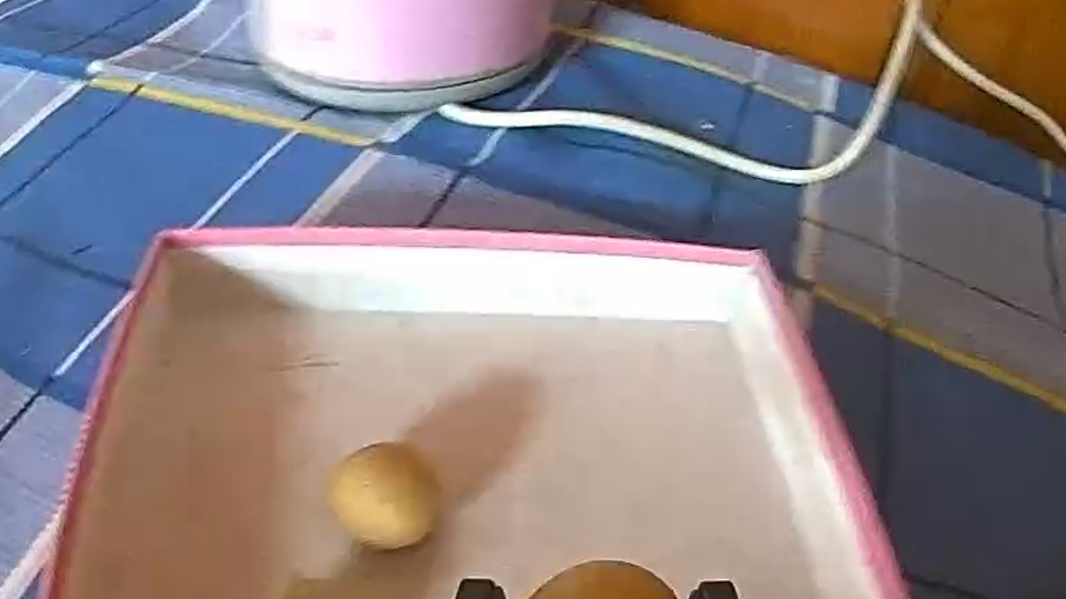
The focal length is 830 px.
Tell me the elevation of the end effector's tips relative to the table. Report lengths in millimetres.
~69 mm.
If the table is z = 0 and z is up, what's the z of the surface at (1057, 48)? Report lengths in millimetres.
~66 mm.
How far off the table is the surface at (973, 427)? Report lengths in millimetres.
~0 mm.
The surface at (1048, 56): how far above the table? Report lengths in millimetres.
~58 mm.
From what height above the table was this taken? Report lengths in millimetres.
~189 mm.
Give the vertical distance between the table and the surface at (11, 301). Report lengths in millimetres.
~0 mm.
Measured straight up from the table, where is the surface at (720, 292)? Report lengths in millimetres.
~21 mm.
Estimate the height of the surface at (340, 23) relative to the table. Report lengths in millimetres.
~41 mm.
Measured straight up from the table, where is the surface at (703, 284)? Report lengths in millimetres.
~24 mm.
